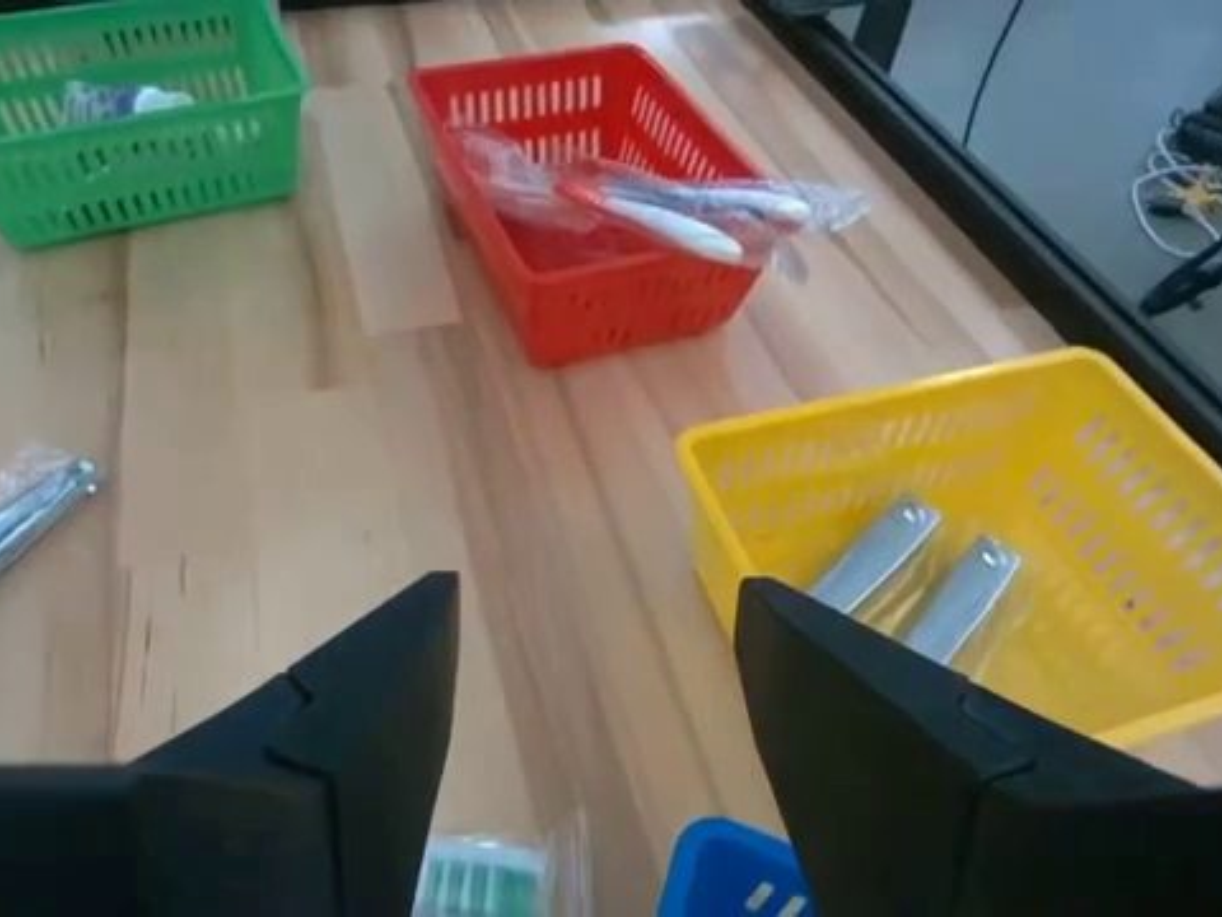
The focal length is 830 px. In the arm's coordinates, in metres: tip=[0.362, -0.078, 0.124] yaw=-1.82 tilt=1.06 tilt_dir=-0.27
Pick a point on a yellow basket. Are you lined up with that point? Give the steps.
Yellow basket: pixel (1174, 620)
Going straight down, the gripper lands at: (560, 875)
Error right in the picture ≈ 0.186 m
Error up in the picture ≈ 0.067 m
Picture right, in the arm's axes = (cos(yaw), sin(yaw)) = (cos(-1.82), sin(-1.82)) = (-0.247, -0.969)
Picture up, in the arm's axes = (-sin(yaw), cos(yaw)) = (0.969, -0.247)
Move = error right × picture right + error up × picture up = 0.186 × (-0.247, -0.969) + 0.067 × (0.969, -0.247) = (0.019, -0.197) m
Target = tip + move = (0.362, -0.078) + (0.019, -0.197) = (0.381, -0.275) m
Distance to move = √(0.019² + (-0.197)²) = 0.198 m
Lined up (within 0.02 m)? 0.198 ≥ 0.02, so no
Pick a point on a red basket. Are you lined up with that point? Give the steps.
Red basket: pixel (581, 103)
Going straight down, the gripper lands at: (560, 875)
Error right in the picture ≈ 0.012 m
Error up in the picture ≈ 0.329 m
Picture right, in the arm's axes = (cos(yaw), sin(yaw)) = (cos(-1.82), sin(-1.82)) = (-0.247, -0.969)
Picture up, in the arm's axes = (-sin(yaw), cos(yaw)) = (0.969, -0.247)
Move = error right × picture right + error up × picture up = 0.012 × (-0.247, -0.969) + 0.329 × (0.969, -0.247) = (0.316, -0.093) m
Target = tip + move = (0.362, -0.078) + (0.316, -0.093) = (0.678, -0.171) m
Distance to move = √(0.316² + (-0.093)²) = 0.329 m
Lined up (within 0.02 m)? 0.329 ≥ 0.02, so no
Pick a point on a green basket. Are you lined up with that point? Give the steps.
Green basket: pixel (62, 179)
Going straight down, the gripper lands at: (560, 875)
Error right in the picture ≈ -0.205 m
Error up in the picture ≈ 0.250 m
Picture right, in the arm's axes = (cos(yaw), sin(yaw)) = (cos(-1.82), sin(-1.82)) = (-0.247, -0.969)
Picture up, in the arm's axes = (-sin(yaw), cos(yaw)) = (0.969, -0.247)
Move = error right × picture right + error up × picture up = -0.205 × (-0.247, -0.969) + 0.250 × (0.969, -0.247) = (0.293, 0.137) m
Target = tip + move = (0.362, -0.078) + (0.293, 0.137) = (0.655, 0.059) m
Distance to move = √(0.293² + 0.137²) = 0.323 m
Lined up (within 0.02 m)? 0.323 ≥ 0.02, so no
